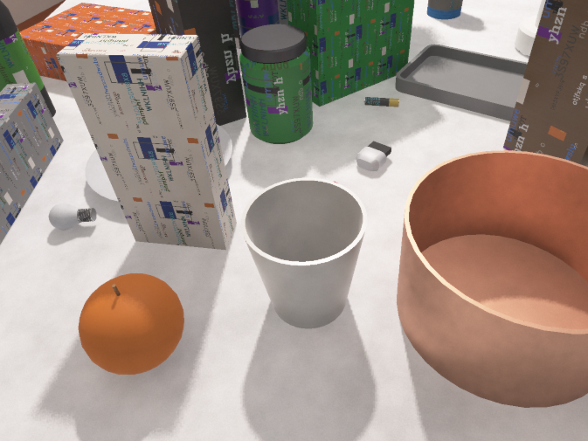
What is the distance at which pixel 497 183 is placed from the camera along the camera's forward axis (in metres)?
0.393

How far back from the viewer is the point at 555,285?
0.386 meters

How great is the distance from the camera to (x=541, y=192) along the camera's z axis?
38.5cm

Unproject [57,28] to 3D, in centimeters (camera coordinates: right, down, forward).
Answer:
(-36.5, -29.7, 72.3)

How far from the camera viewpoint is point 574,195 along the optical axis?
368mm

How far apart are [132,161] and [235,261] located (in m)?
0.126

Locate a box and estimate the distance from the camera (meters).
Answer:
(155,134), 0.362 meters

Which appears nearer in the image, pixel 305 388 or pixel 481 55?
pixel 305 388

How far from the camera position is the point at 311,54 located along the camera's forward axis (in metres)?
0.584

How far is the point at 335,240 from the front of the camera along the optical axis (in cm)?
38.7

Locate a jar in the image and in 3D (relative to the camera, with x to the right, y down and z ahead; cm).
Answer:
[277, 83], at (-1.8, -14.8, 50.4)

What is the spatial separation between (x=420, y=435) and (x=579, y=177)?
22.7 cm

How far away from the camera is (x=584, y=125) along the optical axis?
0.441m

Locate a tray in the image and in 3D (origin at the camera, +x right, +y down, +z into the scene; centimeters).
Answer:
(464, 79), at (23.7, -19.7, 64.7)

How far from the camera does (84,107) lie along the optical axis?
35.7 centimetres

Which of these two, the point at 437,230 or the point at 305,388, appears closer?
the point at 305,388

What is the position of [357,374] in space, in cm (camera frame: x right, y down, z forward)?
(4.7, 11.3, 34.6)

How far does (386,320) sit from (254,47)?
30.8 centimetres

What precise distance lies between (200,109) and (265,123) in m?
0.194
